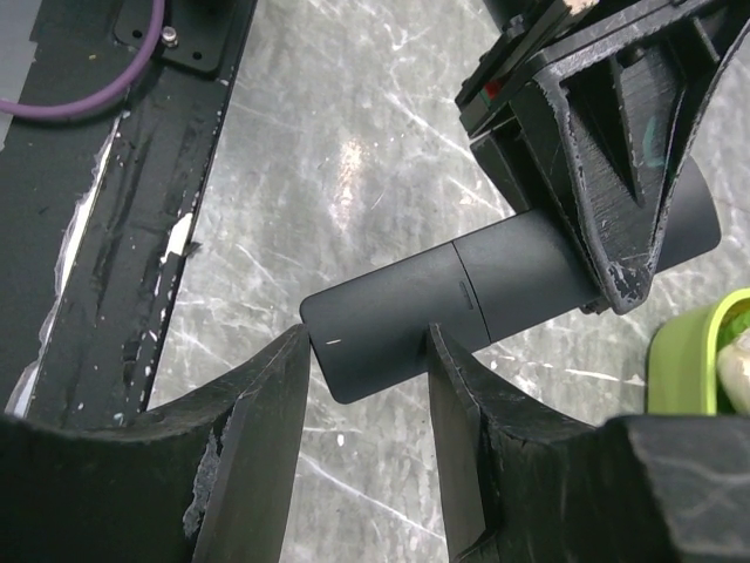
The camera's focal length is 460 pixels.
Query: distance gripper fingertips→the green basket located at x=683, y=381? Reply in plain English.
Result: Something like 0.363 meters.
